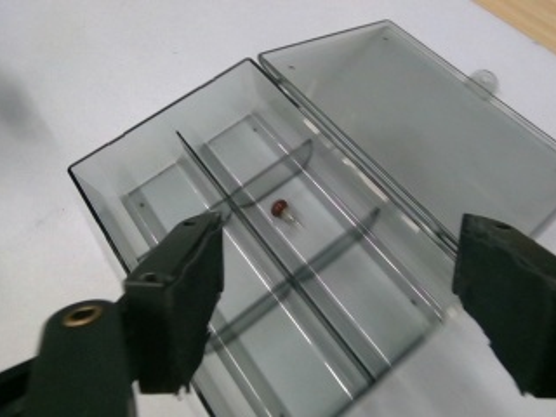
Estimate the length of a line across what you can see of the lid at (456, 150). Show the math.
Real size ≈ 20.0 cm
Edge pixels: (331, 35), (539, 226)
Size in the image = √((539 − 331)² + (226 − 35)²) = 282 px
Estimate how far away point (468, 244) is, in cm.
9.4
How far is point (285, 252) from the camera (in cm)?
22.0
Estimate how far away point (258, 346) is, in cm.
20.1
